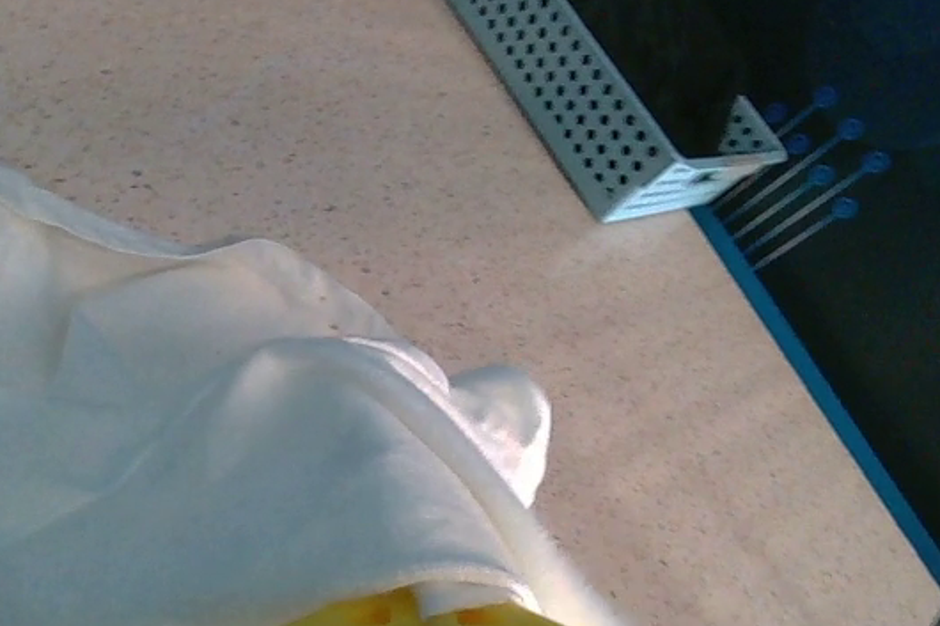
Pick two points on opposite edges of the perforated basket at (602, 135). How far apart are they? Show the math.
Real span ≈ 29.2 cm
Edges: (449, 3), (721, 193)
Span in the image = √((721 − 449)² + (193 − 3)²) = 332 px
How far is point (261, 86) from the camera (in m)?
0.43
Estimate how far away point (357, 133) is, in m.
0.45
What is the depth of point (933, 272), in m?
0.57
